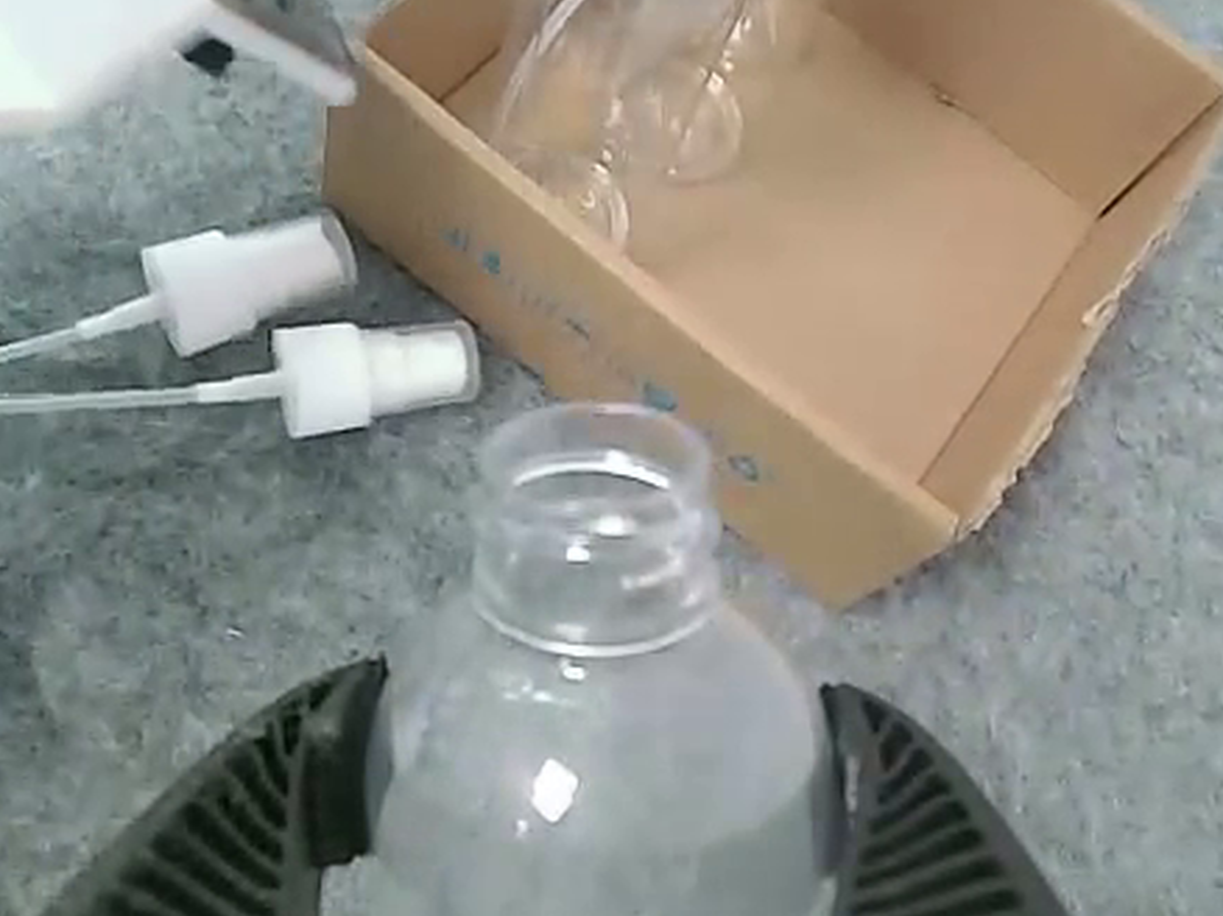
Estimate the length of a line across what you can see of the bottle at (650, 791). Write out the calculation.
Real span: about 4.6 cm
Edges: (369, 791), (836, 791)
Span in pixels = 836 - 369 = 467 px
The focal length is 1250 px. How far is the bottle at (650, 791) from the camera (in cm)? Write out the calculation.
Depth = focal length * real span / span in pixels = 1250 * 4.6 / 467 = 12.3 cm
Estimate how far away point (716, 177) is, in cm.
33.1
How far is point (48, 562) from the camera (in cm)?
25.0
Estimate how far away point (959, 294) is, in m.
0.34
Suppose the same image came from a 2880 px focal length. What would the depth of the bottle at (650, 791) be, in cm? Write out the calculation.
Depth = focal length * real span / span in pixels = 2880 * 4.6 / 467 = 28.4 cm
